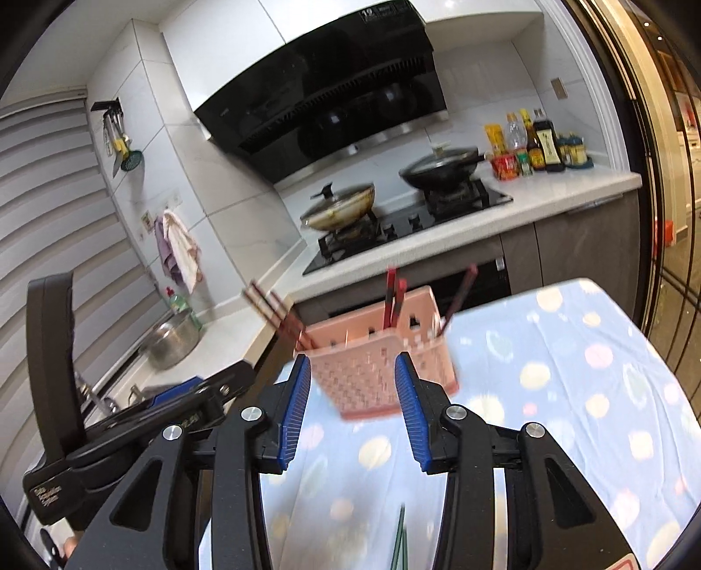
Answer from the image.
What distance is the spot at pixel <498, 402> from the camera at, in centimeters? approx. 29.7 centimeters
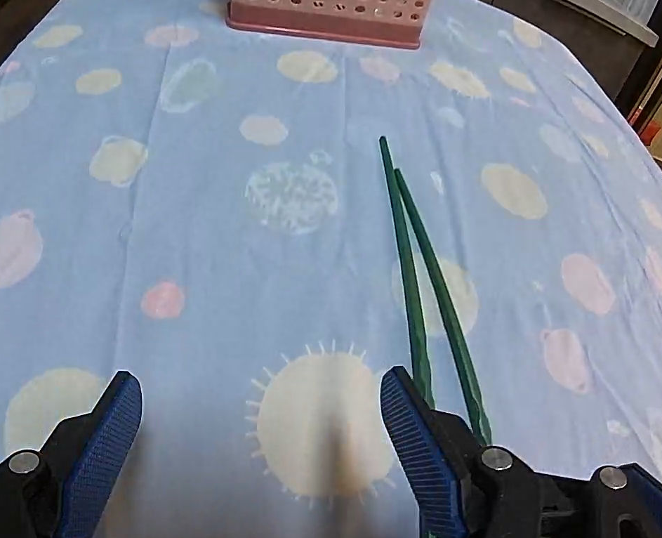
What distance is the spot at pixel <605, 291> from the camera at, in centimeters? approx. 24.9 centimeters
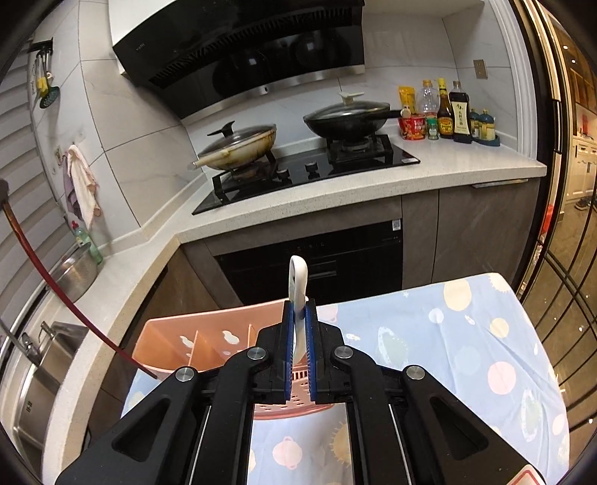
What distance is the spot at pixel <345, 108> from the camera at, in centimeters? approx. 64.5 centimeters
